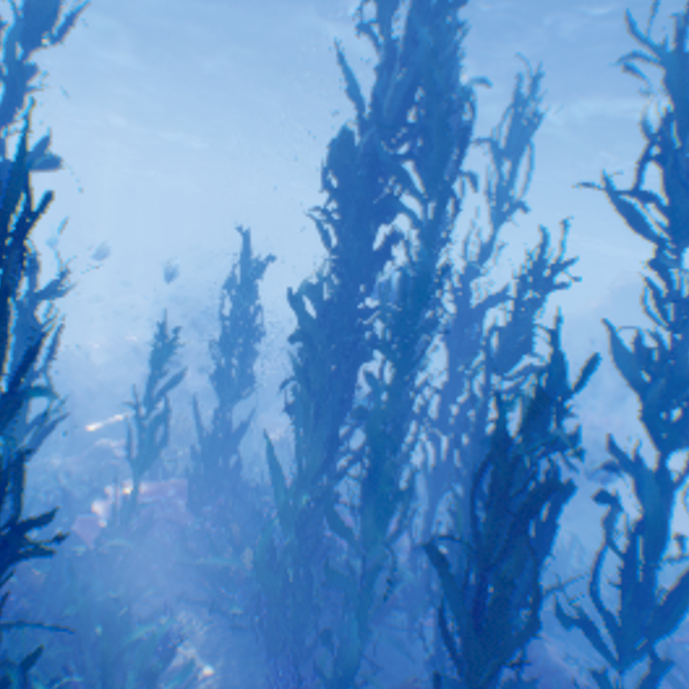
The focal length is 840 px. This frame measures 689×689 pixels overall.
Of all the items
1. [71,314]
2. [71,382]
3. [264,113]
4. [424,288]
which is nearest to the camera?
[424,288]

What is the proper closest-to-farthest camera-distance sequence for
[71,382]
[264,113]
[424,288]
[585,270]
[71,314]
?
[424,288], [71,382], [264,113], [71,314], [585,270]

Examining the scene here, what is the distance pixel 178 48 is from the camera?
2909 centimetres

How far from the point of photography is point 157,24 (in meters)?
26.7

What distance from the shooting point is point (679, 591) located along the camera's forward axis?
7175 mm

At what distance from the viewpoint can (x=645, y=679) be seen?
7101 millimetres

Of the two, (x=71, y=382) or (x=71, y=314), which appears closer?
(x=71, y=382)

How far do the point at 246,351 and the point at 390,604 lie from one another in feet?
12.8

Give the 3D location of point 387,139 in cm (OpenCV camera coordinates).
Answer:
(39, -208, 829)

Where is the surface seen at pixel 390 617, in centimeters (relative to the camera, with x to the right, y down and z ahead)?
(48, 321, 1032)

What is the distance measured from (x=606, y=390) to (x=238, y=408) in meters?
17.2

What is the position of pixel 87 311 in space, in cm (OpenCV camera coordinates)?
(-1570, -211, 4915)

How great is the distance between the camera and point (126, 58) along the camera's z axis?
1247 inches

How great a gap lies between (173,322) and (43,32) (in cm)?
4384

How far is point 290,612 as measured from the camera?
28.0ft

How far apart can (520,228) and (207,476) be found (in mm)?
51332

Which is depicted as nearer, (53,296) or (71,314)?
(53,296)

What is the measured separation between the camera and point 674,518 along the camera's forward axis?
77.4 feet

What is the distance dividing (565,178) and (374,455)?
35354 millimetres

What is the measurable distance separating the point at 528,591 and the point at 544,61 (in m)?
20.9

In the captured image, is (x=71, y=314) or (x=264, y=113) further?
(x=71, y=314)

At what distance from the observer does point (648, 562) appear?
698cm

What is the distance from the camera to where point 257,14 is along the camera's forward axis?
2423 cm
